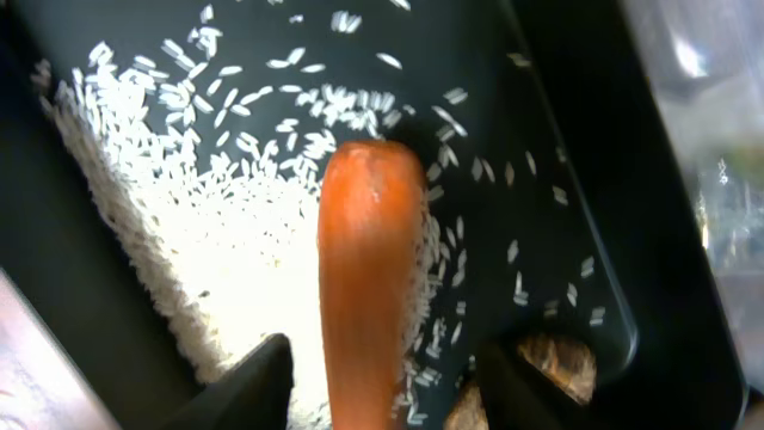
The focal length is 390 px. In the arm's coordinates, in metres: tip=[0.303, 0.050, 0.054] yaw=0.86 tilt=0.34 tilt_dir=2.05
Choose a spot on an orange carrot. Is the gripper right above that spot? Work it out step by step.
Orange carrot: pixel (370, 215)
Going straight down, the gripper lands at: (379, 346)
Offset right in the picture ~ -0.002 m
Offset up in the picture ~ 0.034 m
Picture right, in the arm's axes = (cos(yaw), sin(yaw)) = (cos(0.86), sin(0.86)) = (0.652, 0.758)
Picture up, in the arm's axes = (-sin(yaw), cos(yaw)) = (-0.758, 0.652)
Move = offset right * picture right + offset up * picture up = -0.002 * (0.652, 0.758) + 0.034 * (-0.758, 0.652) = (-0.027, 0.021) m
Target = tip + move = (0.303, 0.050) + (-0.027, 0.021) = (0.276, 0.071) m
Distance to move = sqrt((-0.027)**2 + 0.021**2) = 0.034 m
Lined up (within 0.02 m)? 0.034 >= 0.02, so no
